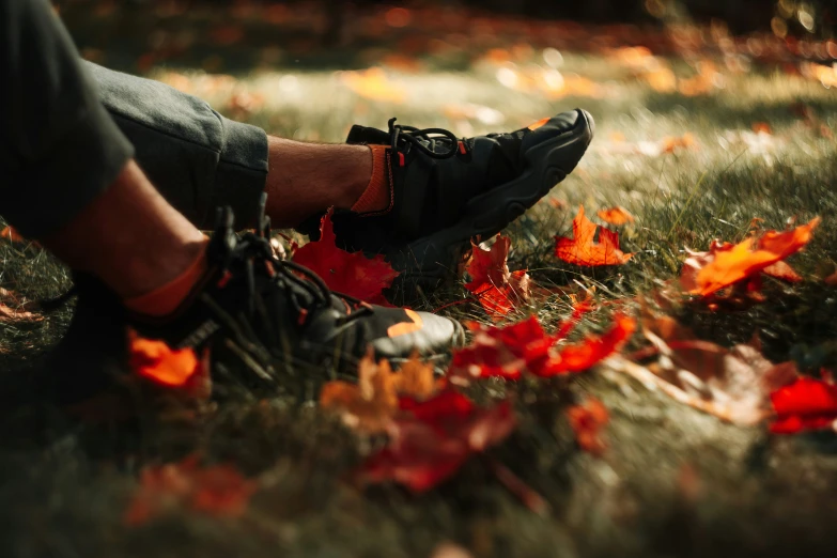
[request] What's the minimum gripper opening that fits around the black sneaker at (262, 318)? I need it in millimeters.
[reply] 103 mm
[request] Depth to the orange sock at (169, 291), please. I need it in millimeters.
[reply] 770 mm
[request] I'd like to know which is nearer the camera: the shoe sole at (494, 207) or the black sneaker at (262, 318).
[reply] the black sneaker
